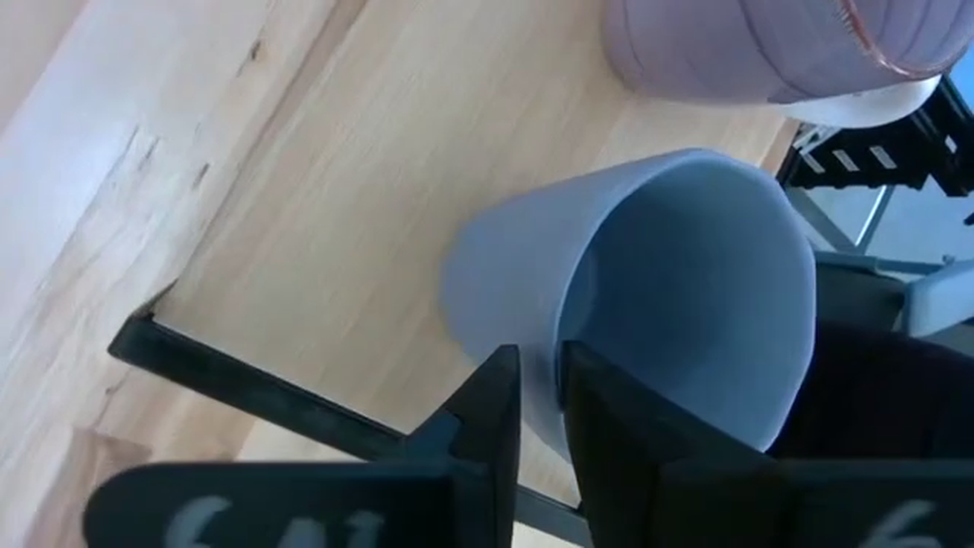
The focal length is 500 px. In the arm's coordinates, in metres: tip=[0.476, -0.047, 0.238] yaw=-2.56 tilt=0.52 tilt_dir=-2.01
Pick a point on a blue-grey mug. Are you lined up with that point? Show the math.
Blue-grey mug: at (655, 289)
Where the gripper would land: (418, 313)
Error right in the image ~ 0.067 m
Error up in the image ~ 0.010 m
Image right, in the arm's axes = (cos(yaw), sin(yaw)) = (cos(-2.56), sin(-2.56)) = (-0.836, -0.549)
Image up, in the arm's axes = (-sin(yaw), cos(yaw)) = (0.549, -0.836)
Move = error right * image right + error up * image up = 0.067 * (-0.836, -0.549) + 0.010 * (0.549, -0.836) = (-0.051, -0.045) m
New position = tip + move = (0.476, -0.047) + (-0.051, -0.045) = (0.425, -0.092) m
Length of the move = sqrt((-0.051)**2 + (-0.045)**2) = 0.068 m
Lined up (within 0.02 m)? 0.068 >= 0.02, so no
